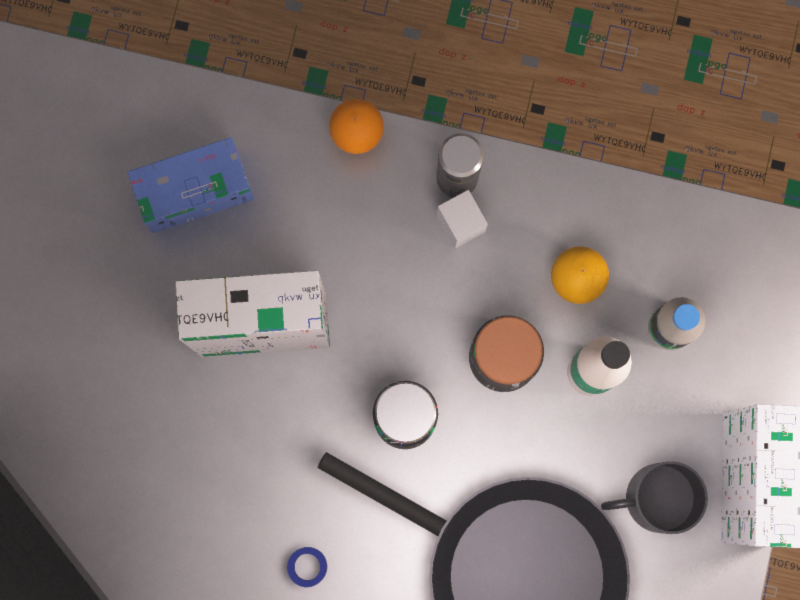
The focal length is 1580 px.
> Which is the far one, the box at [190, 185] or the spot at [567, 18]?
spot at [567, 18]
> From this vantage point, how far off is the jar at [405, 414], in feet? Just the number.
6.0
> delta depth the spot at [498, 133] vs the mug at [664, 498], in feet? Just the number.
2.9
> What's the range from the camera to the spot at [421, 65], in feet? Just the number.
9.3
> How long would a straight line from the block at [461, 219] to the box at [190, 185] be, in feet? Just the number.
1.1
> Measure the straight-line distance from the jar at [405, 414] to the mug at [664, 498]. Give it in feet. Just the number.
1.2
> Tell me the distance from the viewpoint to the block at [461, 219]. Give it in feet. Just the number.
6.3
